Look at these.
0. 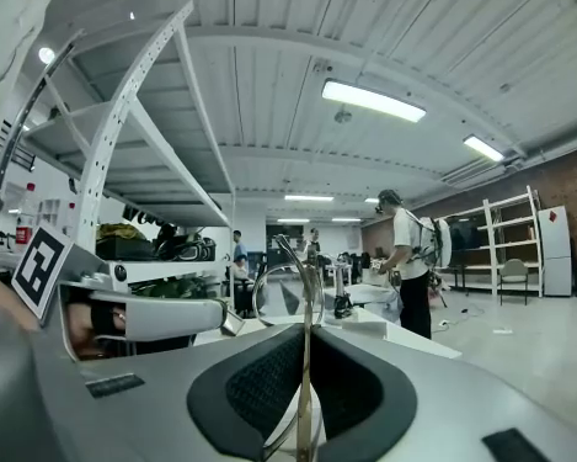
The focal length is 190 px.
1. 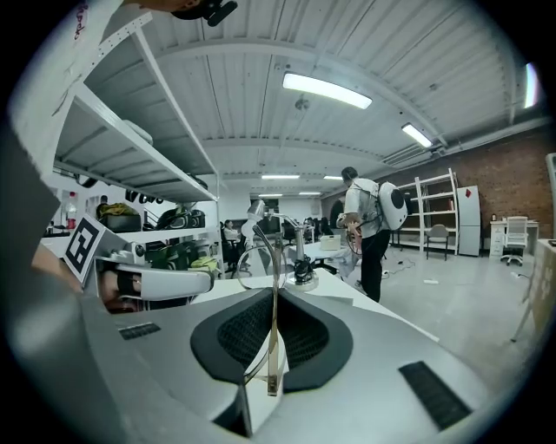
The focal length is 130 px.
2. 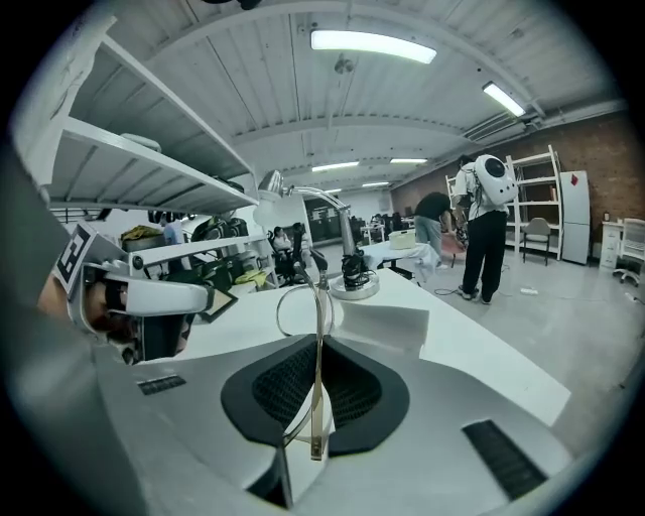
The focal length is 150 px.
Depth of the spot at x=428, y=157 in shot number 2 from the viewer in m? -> I'd say 3.71 m.
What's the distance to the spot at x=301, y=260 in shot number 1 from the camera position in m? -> 0.51 m, roughly.
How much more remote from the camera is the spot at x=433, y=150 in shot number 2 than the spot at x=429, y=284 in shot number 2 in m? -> Just about 1.37 m.
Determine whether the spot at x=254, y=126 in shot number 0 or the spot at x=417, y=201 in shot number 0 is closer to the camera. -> The nearer one is the spot at x=254, y=126 in shot number 0.
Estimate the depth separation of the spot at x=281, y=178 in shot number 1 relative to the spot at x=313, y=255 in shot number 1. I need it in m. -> I'd say 2.69 m.
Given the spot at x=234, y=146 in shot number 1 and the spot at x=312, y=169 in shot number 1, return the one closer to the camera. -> Going with the spot at x=234, y=146 in shot number 1.
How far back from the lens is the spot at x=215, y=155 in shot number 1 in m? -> Depth: 2.92 m.
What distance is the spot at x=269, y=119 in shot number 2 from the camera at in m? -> Estimated at 1.82 m.
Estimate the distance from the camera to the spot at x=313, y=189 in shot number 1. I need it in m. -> Roughly 4.67 m from the viewpoint.
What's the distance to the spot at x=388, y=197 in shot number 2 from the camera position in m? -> About 4.77 m from the camera.
